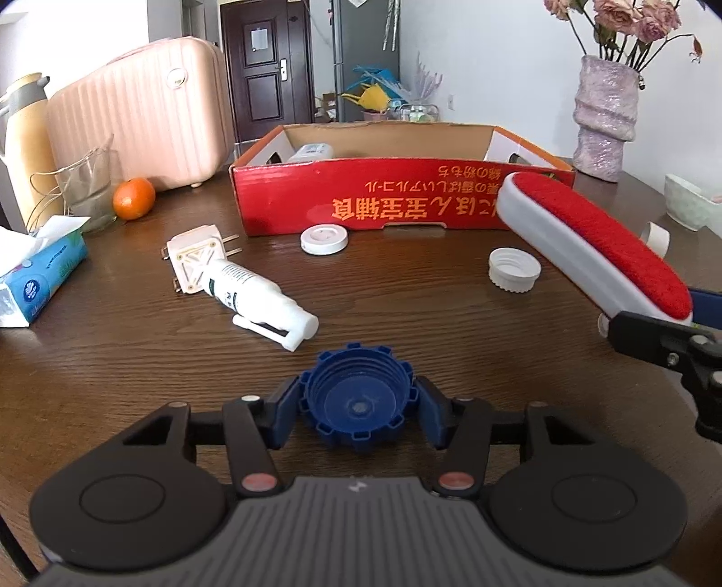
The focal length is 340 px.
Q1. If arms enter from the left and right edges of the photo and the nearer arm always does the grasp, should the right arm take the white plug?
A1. no

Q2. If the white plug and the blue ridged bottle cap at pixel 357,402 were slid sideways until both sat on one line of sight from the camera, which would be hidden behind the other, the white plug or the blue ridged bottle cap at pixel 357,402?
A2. the white plug

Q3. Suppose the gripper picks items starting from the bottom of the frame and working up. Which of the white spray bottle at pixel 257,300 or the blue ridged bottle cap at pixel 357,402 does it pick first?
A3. the blue ridged bottle cap

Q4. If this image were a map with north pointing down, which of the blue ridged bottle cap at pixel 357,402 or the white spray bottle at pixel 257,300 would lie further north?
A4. the blue ridged bottle cap

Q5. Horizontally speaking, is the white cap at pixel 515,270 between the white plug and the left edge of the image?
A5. no

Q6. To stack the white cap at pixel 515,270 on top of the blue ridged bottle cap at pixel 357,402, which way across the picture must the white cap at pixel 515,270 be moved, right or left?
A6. left

